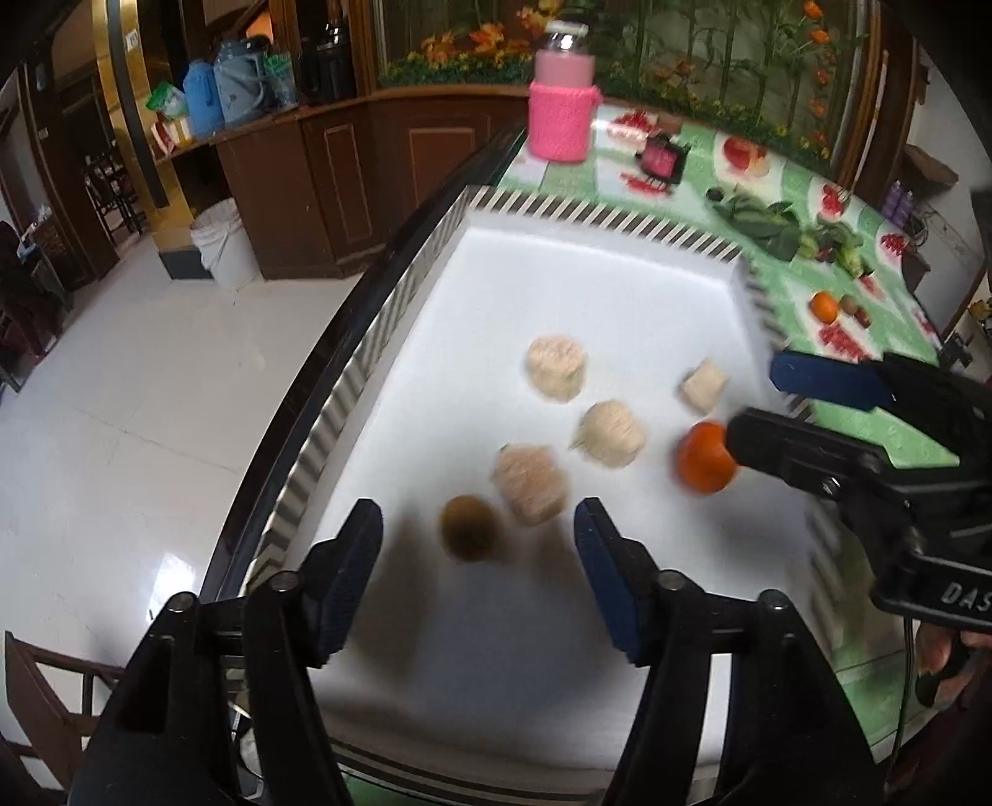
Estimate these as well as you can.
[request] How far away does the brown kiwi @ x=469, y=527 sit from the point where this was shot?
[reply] 130 millimetres
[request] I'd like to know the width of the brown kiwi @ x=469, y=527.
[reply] 21 millimetres
